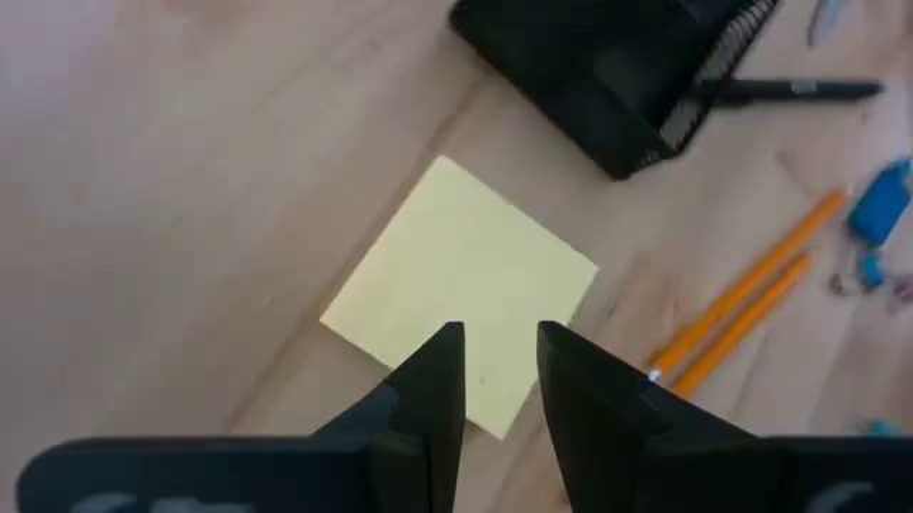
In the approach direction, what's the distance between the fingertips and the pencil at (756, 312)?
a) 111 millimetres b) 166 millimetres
a
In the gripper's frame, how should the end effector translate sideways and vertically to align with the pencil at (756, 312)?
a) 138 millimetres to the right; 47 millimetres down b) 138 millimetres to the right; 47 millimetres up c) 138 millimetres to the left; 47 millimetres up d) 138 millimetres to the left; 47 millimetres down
a
